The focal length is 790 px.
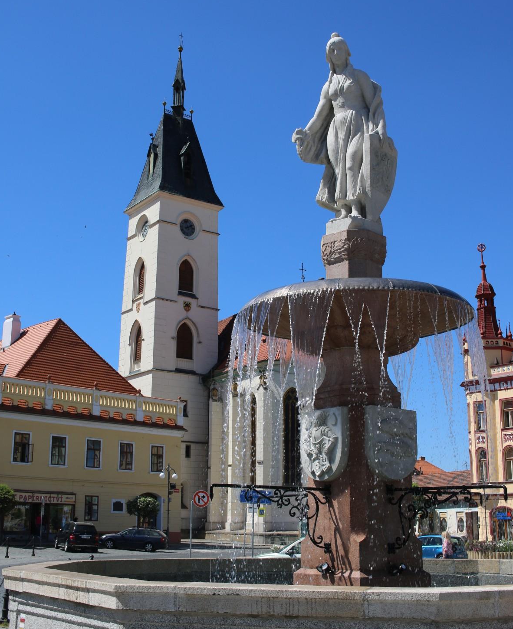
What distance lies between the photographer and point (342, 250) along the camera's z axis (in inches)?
373

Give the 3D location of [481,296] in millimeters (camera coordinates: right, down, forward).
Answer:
(16438, -1284, 57483)

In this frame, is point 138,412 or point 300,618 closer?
point 300,618

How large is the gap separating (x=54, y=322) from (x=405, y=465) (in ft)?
122

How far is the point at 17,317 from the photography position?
4617cm

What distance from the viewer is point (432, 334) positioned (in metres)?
9.57

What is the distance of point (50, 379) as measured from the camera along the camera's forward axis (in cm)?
3751

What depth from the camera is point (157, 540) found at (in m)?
32.1

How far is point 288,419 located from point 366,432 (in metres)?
37.8

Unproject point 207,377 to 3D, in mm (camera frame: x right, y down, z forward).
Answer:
(-3184, 4119, 51343)

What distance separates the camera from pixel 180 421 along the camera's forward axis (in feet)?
137

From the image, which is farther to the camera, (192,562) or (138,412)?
(138,412)

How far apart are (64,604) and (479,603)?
3.29 meters

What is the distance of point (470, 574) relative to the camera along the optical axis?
33.9 ft

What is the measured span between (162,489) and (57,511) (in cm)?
610

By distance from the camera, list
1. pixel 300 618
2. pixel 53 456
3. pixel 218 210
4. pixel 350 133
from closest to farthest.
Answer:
pixel 300 618 → pixel 350 133 → pixel 53 456 → pixel 218 210

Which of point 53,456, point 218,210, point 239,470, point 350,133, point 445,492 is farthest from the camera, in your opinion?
point 218,210

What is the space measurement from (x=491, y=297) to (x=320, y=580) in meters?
52.2

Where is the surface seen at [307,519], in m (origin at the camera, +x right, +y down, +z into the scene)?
(0.57, 2.29, 8.77)

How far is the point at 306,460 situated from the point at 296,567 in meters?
2.58

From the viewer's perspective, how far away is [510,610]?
17.0 ft

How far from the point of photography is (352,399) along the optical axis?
873 centimetres

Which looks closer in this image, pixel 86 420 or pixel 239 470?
pixel 86 420
